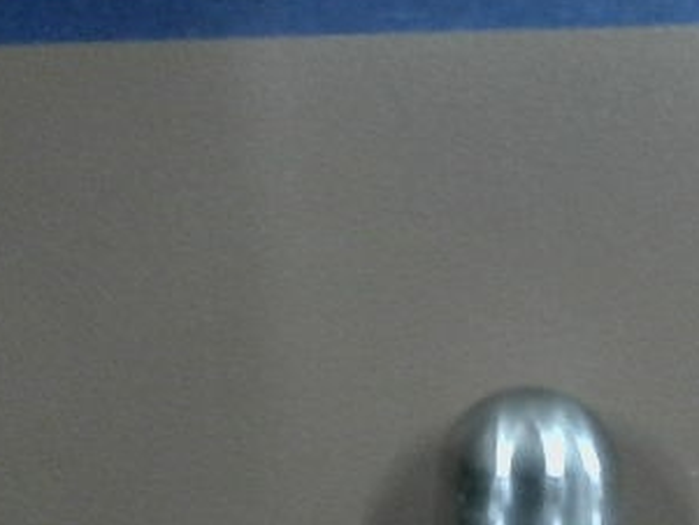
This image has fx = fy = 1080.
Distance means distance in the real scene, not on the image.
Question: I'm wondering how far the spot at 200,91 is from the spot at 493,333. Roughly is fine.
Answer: Straight line: 5 cm.

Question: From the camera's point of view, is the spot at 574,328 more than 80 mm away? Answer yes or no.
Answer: Yes.

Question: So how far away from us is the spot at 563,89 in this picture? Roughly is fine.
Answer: The spot at 563,89 sits about 15 cm away.

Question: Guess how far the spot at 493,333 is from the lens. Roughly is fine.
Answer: Its depth is about 15 cm.

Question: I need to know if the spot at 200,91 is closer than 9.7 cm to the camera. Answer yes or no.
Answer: No.

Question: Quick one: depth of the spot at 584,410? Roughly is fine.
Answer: Close to 15 cm.

